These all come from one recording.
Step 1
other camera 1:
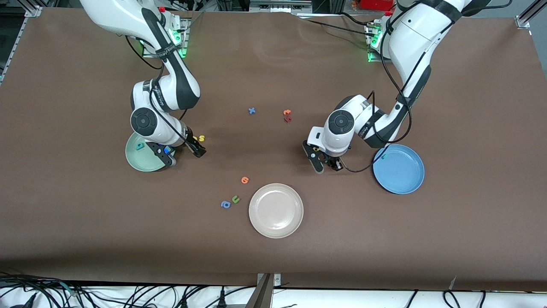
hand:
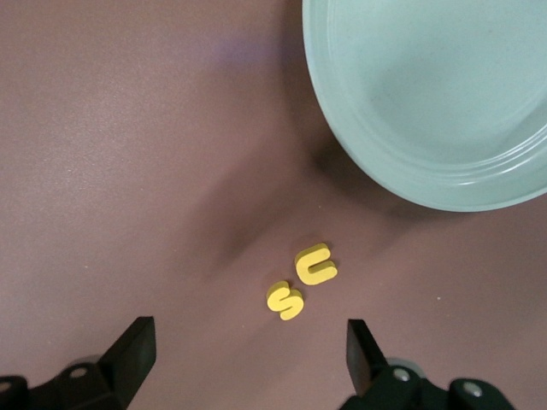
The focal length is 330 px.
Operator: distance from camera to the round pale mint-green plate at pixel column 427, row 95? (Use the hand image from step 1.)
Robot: 18.4 cm
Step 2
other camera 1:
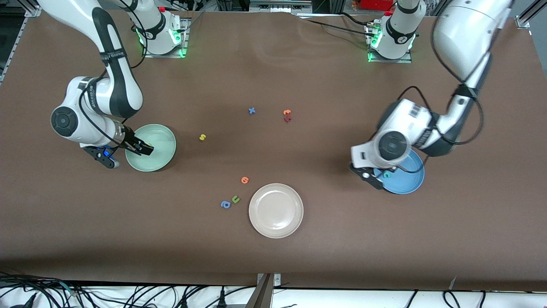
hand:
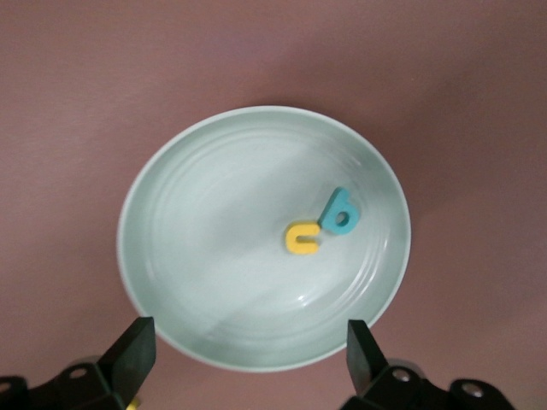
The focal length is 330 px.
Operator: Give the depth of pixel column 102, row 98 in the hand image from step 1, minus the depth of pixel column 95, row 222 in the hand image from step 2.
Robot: -6.4 cm
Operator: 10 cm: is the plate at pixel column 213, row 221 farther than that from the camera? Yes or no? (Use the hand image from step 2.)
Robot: yes
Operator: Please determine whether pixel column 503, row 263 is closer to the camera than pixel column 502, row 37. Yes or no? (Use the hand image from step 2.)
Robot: no
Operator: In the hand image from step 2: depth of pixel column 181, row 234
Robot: 23.8 cm
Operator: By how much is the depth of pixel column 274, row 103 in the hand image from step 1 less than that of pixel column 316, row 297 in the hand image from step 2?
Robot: 8.3 cm
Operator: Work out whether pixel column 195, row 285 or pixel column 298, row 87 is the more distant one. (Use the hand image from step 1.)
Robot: pixel column 195, row 285
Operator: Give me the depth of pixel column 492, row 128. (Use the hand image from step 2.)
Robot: 23.4 cm
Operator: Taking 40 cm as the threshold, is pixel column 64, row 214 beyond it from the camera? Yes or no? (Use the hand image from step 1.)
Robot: no
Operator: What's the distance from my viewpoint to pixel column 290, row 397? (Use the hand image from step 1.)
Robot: 25.5 cm
